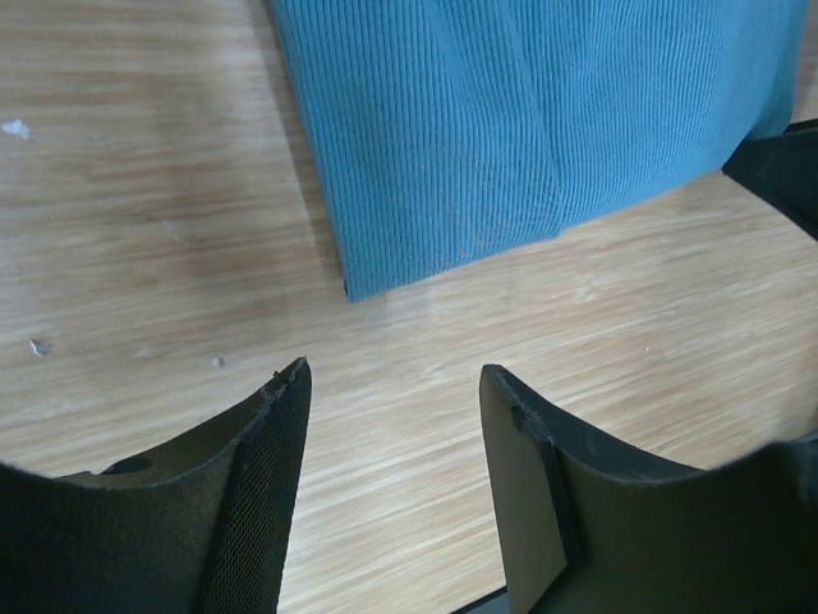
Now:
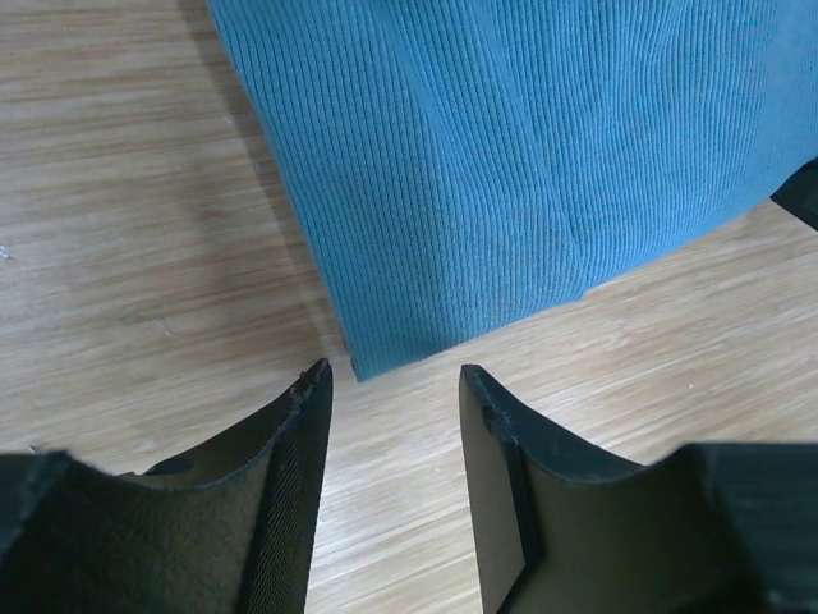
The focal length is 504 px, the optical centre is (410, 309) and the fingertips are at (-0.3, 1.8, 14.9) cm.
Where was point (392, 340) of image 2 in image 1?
[386, 260]
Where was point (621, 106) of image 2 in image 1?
[601, 56]
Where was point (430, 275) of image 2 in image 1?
[426, 194]
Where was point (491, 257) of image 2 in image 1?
[483, 181]
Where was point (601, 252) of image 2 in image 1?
[577, 192]
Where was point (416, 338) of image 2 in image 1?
[408, 259]
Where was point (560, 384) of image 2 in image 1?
[532, 332]
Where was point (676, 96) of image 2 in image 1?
[648, 53]
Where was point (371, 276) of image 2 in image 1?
[372, 192]
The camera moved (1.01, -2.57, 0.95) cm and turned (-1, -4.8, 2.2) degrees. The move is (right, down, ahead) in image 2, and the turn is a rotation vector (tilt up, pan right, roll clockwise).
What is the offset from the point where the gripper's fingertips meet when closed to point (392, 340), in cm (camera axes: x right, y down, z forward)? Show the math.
In image 1: (386, 260)
Lens distortion: small
Corrected for the turn = (386, 260) rotated by (1, 4.8, -2.2) degrees = (426, 251)
Parallax in y = 251 - 340 = -89 px
Pixels from centre = 251 - 309 = -58 px
Depth = (focal length · move down - pixels from centre · move ahead) / parallax = (504 · (-2.57) - (-58) · 0.95) / (-89) = (-1295.28 - (-55.1)) / (-89) = -1240.18 / (-89) = 13.9 cm
Right of the camera = (x - centre x) · depth / focal length = (392 - 410) · 13.9 / 504 = -0.5 cm
Down from the camera = (y - centre y) · depth / focal length = (340 - 309) · 13.9 / 504 = 0.9 cm
Offset = (right, down, depth) - fingertips = (-0.5, 0.9, 13.9) - (-0.3, 1.8, 14.9) = (-0.2, -0.9, -1.0) cm
Is that point where the fingertips would close? maybe
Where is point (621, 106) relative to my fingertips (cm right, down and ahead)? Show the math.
In image 1: (601, 56)
Lens distortion: small
Corrected for the turn = (601, 56) rotated by (1, 4.8, -2.2) degrees = (642, 27)
Parallax in y = 27 - 106 = -79 px
Pixels from centre = 27 - 309 = -282 px
Depth = (focal length · move down - pixels from centre · move ahead) / parallax = (504 · (-2.57) - (-282) · 0.95) / (-79) = (-1295.28 - (-267.9)) / (-79) = -1027.38 / (-79) = 13.0 cm
Right of the camera = (x - centre x) · depth / focal length = (621 - 410) · 13.0 / 504 = 5.4 cm
Down from the camera = (y - centre y) · depth / focal length = (106 - 309) · 13.0 / 504 = -5.2 cm
Offset = (right, down, depth) - fingertips = (5.4, -5.2, 13.0) - (-0.3, 1.8, 14.9) = (5.7, -7.0, -1.9) cm
Is that point where the fingertips would close? no
